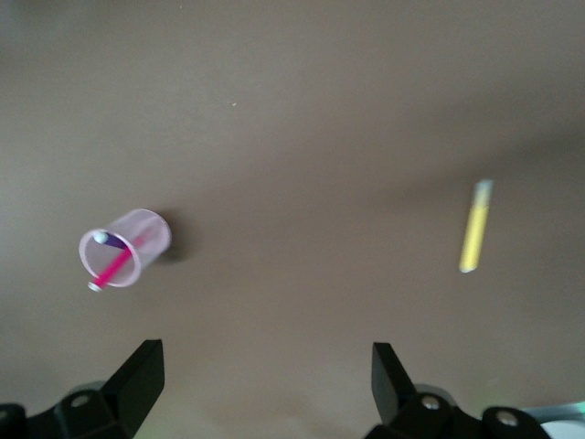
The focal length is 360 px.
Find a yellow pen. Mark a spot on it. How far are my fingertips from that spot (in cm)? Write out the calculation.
Where the fingertips would meet: at (271, 349), depth ≈ 16.4 cm
Yellow pen: at (478, 212), depth ≈ 47.8 cm
Ahead = object depth - fingertip depth = 47.8 - 16.4 = 31.4 cm
Right of the fingertips ≈ 26.0 cm
Down from the fingertips ≈ -7.1 cm
Straight-line distance = √(ahead² + right² + down²) = √(31.4² + 26.0² + (-7.1)²) = 41.4 cm
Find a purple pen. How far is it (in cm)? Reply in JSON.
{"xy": [106, 238], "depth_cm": 49.3}
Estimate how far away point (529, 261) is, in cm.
49.5
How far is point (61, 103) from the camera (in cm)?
53.2
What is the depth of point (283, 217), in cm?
53.6
